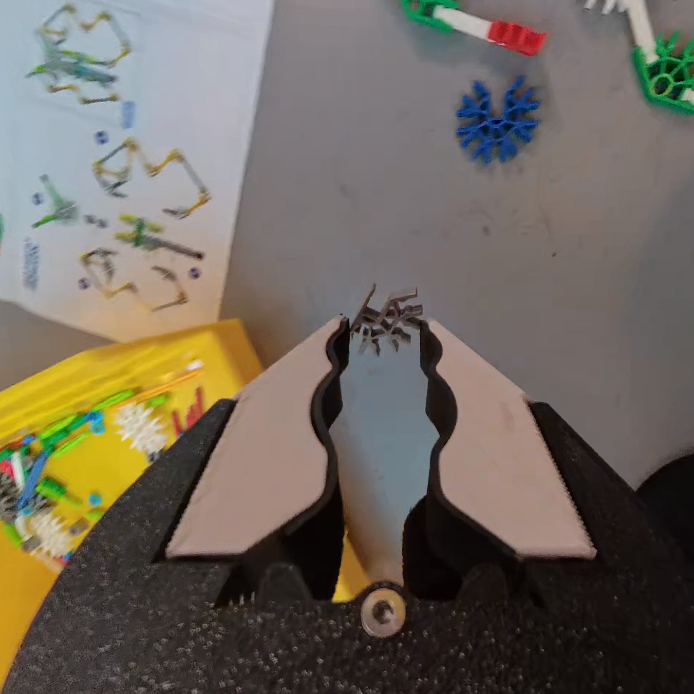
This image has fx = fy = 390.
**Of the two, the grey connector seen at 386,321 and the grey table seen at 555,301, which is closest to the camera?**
The grey connector.

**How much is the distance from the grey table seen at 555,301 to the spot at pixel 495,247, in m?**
About 0.043 m.

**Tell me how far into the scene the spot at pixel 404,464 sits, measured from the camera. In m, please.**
About 0.242 m.

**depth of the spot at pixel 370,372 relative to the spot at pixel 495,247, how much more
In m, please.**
About 0.036 m.

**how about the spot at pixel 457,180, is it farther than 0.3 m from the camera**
No.

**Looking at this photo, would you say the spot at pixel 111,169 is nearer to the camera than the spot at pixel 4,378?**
Yes.

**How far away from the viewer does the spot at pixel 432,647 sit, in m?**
About 0.046 m.

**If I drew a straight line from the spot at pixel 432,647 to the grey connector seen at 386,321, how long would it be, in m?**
About 0.117 m.

